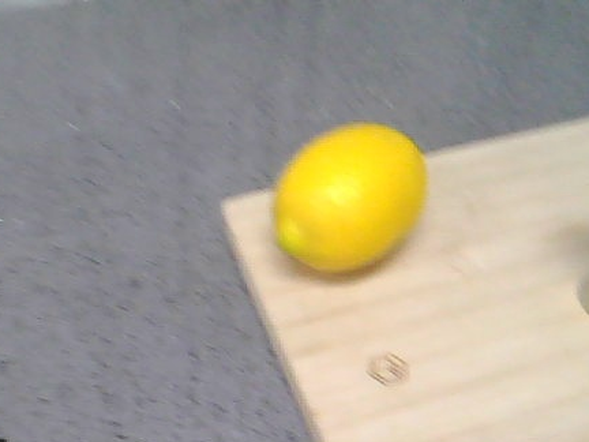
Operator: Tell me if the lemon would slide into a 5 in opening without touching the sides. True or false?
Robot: True.
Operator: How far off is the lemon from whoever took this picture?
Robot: Approx. 11.6 in.
